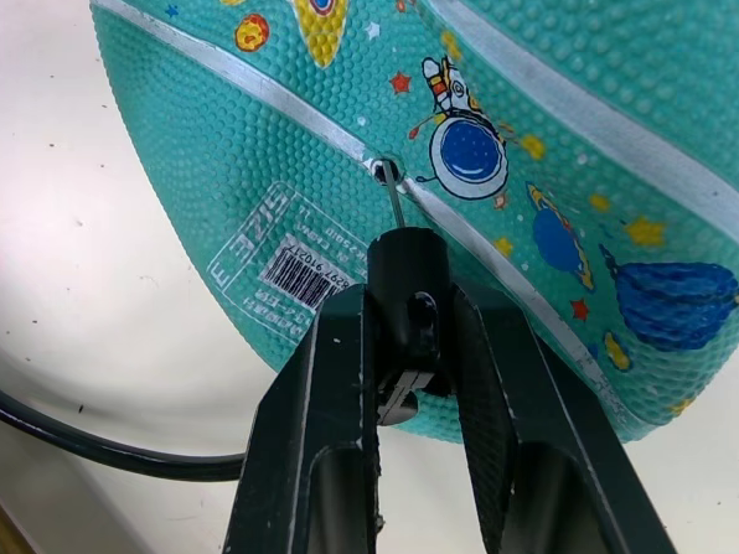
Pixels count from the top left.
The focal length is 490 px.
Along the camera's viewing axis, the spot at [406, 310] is 0.088 metres out.
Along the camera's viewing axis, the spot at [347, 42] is 0.112 metres out.
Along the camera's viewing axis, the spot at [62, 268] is 0.189 metres out.
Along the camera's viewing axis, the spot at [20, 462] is 0.172 metres out.
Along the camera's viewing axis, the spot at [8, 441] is 0.172 metres out.
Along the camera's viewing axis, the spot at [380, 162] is 0.119 metres out.
